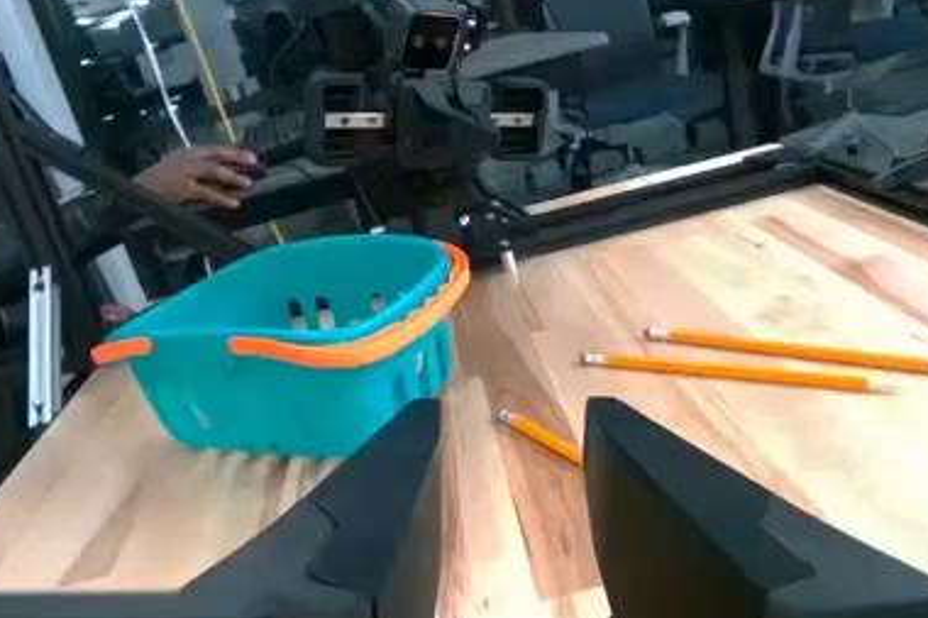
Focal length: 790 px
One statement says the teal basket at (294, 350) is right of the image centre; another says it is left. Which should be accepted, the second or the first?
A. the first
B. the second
B
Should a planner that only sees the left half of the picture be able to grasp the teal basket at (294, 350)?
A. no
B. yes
B
